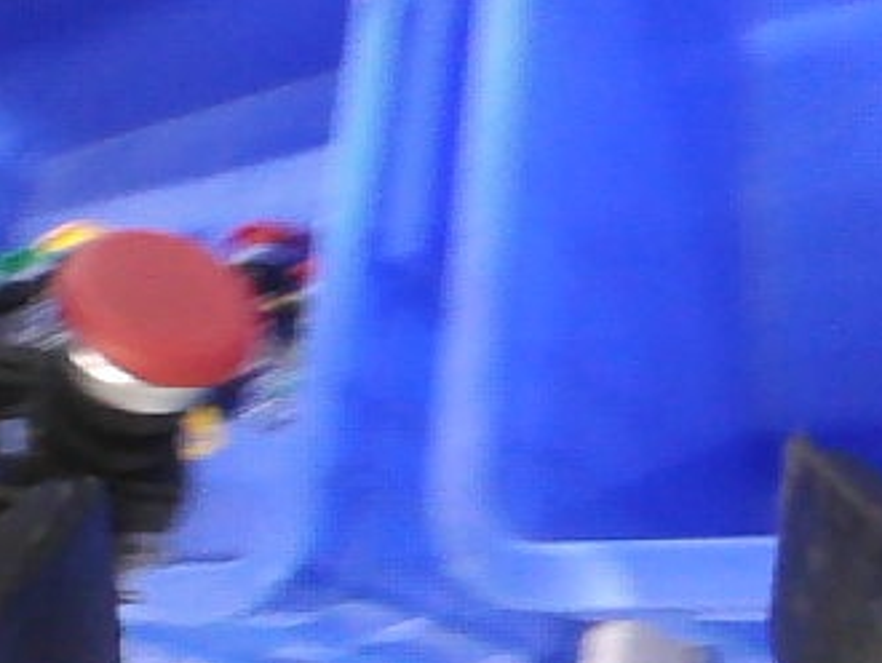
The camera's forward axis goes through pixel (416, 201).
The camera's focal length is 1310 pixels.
Query: What translation vector, in cm, points from the camera to the red button? Axes: x right, y down, z forward.
Result: [-4.7, 1.8, 23.8]
